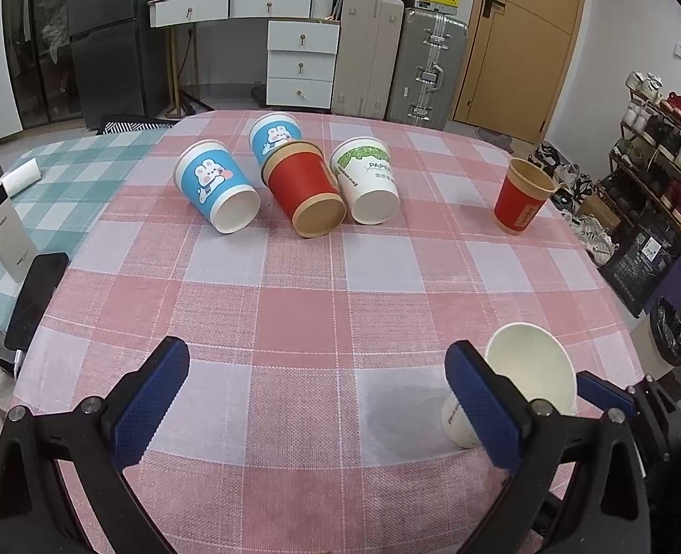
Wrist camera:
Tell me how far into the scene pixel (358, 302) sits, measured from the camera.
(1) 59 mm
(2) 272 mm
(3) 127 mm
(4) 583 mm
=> (2) 272 mm
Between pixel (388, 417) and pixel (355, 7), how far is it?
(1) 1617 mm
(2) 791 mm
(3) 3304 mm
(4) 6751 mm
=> (1) 1617 mm
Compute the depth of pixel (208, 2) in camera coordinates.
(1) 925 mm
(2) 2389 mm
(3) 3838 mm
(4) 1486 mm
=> (1) 925 mm
